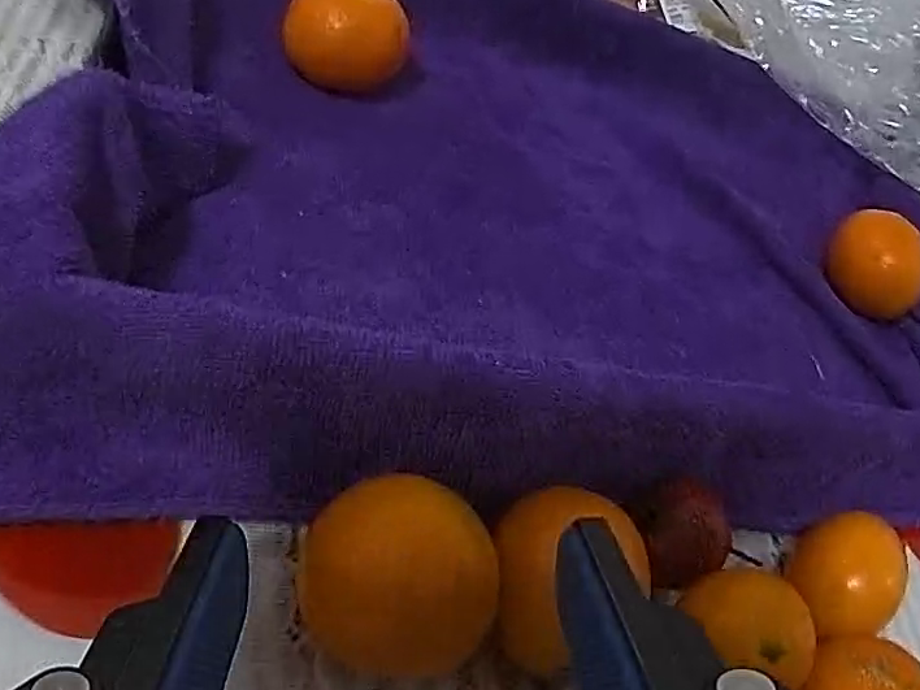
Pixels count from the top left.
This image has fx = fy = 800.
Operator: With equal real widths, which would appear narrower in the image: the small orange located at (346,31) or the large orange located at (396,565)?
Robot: the small orange
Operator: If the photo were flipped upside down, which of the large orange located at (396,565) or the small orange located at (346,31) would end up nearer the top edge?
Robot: the large orange
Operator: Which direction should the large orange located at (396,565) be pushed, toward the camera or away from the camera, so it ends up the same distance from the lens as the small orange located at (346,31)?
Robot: away from the camera
